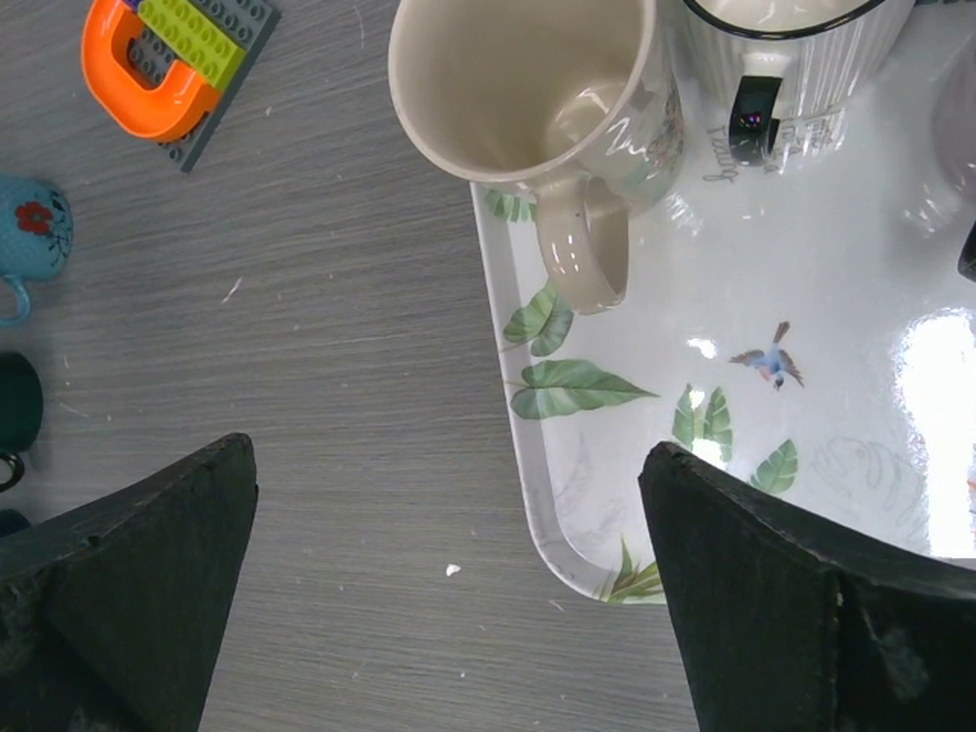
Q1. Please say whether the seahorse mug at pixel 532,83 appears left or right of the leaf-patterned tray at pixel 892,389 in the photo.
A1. left

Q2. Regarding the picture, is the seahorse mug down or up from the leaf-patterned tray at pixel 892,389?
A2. up

